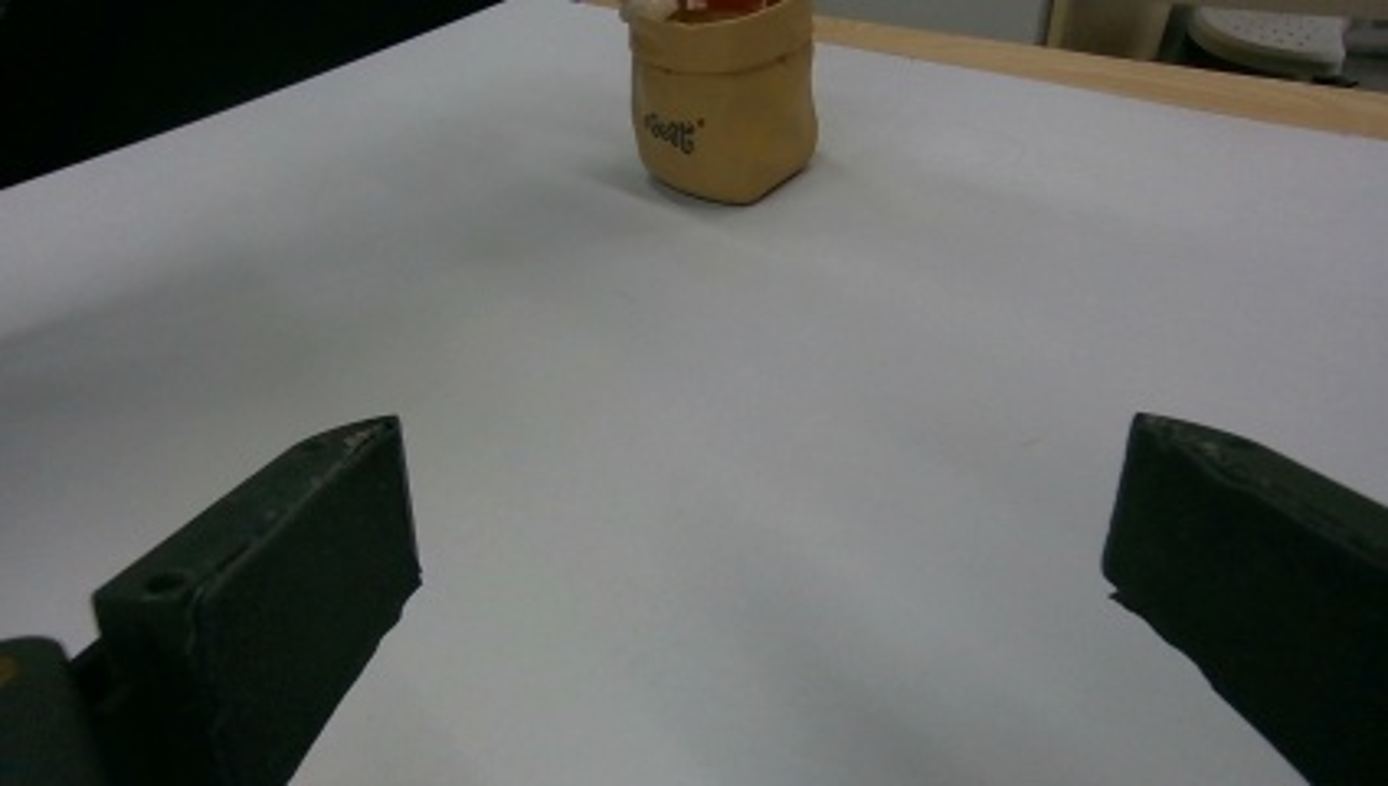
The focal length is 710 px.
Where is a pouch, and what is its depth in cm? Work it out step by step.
Pixel: (728, 106)
Endpoints: (633, 103), (813, 103)
Apparent span = 813 - 633 = 180 px
Actual span: about 7.7 cm
Depth = focal length * actual span / apparent span = 710 * 7.7 / 180 = 30.4 cm
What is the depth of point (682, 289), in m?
0.274
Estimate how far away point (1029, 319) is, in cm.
23.2
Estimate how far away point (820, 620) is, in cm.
16.7
